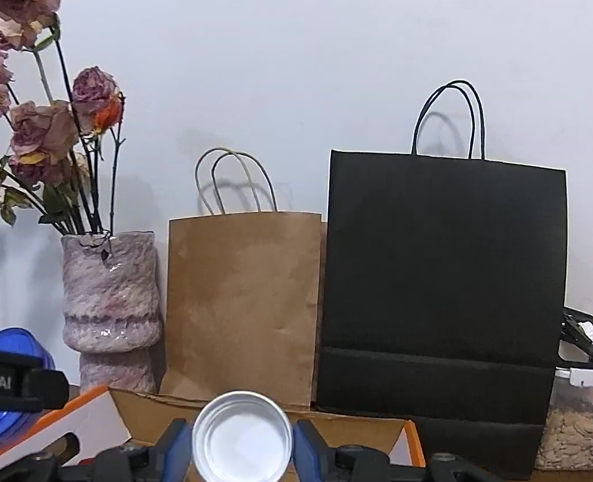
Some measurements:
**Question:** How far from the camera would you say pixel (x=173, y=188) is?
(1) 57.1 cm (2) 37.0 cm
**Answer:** 1

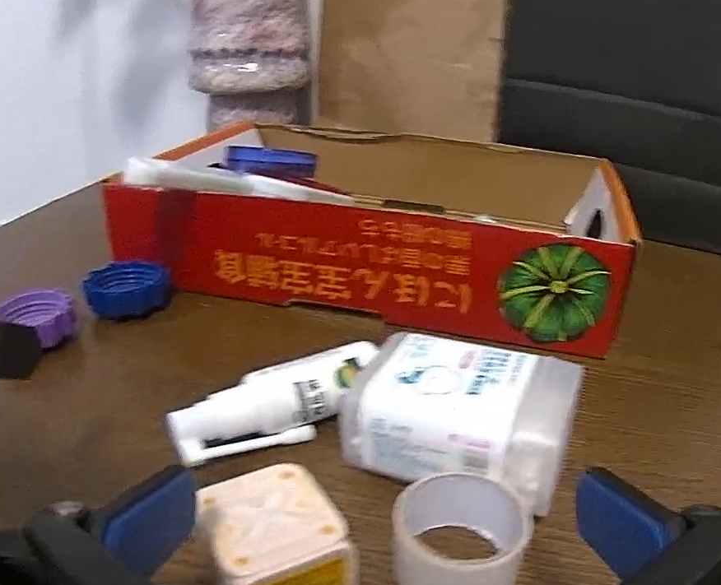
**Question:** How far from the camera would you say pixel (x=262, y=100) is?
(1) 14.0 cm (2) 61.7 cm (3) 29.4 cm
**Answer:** 2

